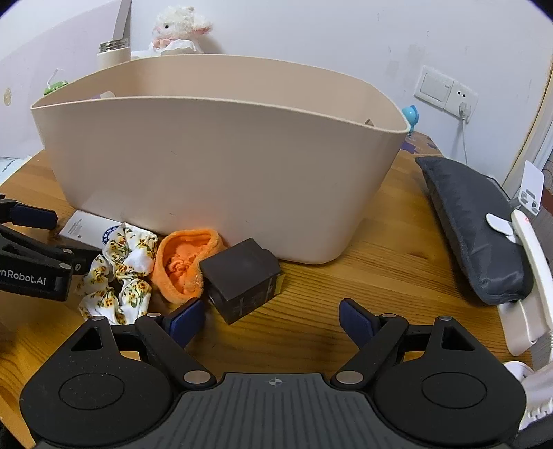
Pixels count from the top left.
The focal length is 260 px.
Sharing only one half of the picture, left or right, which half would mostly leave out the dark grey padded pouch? Left.
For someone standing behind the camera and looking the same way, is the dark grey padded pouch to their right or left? Right.
